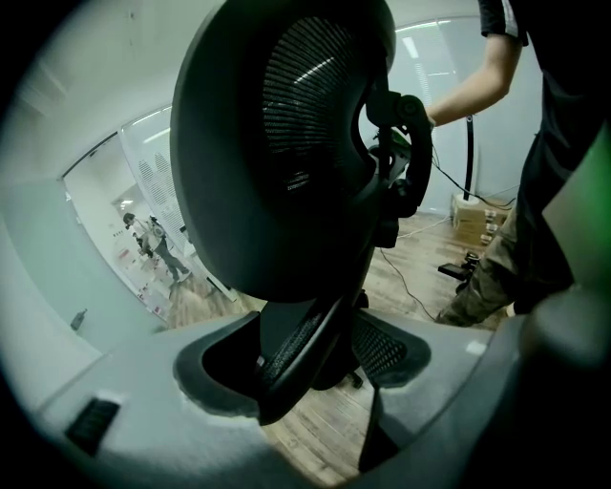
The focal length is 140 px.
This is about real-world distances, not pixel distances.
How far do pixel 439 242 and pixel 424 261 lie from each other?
37.1 cm

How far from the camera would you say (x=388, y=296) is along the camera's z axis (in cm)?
103.7

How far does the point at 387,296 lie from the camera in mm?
1039

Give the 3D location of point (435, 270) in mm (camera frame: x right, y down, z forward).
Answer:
(1164, 246, 1015)

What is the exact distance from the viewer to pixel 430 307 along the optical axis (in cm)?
82.4

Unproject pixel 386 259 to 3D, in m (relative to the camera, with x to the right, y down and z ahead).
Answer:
(0.817, 0.163, 1.340)

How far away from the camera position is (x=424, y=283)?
0.984m

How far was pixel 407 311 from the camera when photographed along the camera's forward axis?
880 mm

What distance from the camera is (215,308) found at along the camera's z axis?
59.05 inches

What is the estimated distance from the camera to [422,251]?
4.033ft

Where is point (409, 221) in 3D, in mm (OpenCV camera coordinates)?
(1373, -293, 1657)

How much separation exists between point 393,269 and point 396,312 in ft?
1.418

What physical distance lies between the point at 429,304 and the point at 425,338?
125.3cm

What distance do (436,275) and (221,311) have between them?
2.217 metres

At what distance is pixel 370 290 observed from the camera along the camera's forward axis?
1138 mm

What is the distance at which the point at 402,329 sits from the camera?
0.216 ft
